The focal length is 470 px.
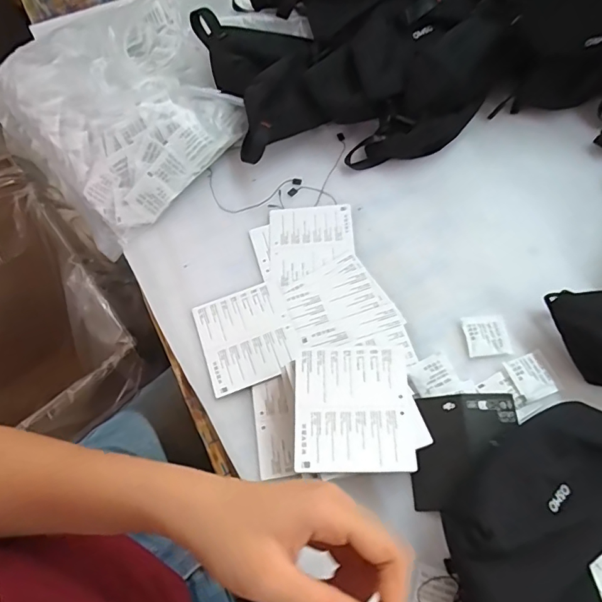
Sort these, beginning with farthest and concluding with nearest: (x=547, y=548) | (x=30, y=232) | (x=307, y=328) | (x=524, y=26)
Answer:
(x=30, y=232) → (x=524, y=26) → (x=307, y=328) → (x=547, y=548)

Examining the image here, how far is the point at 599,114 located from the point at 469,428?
43.3cm

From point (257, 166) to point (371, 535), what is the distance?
438 mm

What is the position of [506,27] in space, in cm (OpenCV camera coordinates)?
(22.5, -30.0, 51.2)

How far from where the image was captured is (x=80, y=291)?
744 millimetres

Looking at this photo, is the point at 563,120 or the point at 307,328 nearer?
the point at 307,328

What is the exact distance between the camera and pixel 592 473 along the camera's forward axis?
1.139 feet

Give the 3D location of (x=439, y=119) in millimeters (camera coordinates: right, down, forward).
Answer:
(158, -207, 531)

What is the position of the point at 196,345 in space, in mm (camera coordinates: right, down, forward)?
(-104, 44, 463)

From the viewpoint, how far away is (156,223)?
53.6cm

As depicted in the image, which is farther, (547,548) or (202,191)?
(202,191)

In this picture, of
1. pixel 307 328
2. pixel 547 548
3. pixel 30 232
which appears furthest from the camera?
pixel 30 232

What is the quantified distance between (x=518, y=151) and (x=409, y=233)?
180 mm

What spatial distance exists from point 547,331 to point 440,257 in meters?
0.125

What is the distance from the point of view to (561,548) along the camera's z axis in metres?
0.319

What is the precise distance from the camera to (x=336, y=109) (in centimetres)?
53.8

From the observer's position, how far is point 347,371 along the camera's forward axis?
0.387 m

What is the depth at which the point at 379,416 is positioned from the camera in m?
0.366

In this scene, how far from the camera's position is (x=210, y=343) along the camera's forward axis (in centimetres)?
46.1

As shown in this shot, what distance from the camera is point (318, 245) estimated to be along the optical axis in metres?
0.507

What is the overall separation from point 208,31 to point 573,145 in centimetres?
47.9

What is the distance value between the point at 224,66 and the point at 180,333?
1.105 feet

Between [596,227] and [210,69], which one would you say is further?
[210,69]
